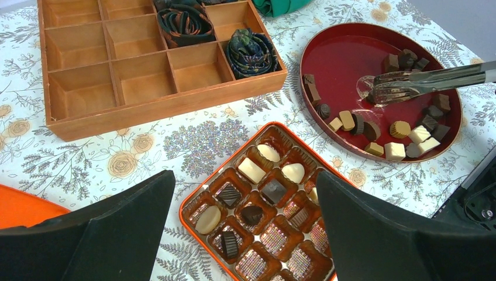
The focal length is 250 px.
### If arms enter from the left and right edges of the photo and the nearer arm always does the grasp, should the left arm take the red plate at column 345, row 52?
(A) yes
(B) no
B

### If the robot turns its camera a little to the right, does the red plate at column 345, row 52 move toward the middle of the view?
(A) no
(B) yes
B

